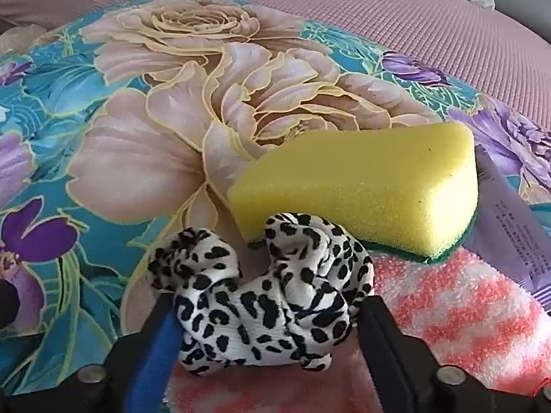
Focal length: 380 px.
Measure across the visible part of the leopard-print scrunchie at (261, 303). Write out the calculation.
Actual size ≈ 6.1 cm
Opposite edges: (173, 296), (373, 289)
Size in pixels = √((373 - 173)² + (296 - 289)²) = 200 px
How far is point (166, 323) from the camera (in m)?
0.100
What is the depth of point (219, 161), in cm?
21.3
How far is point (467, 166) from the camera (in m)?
0.122
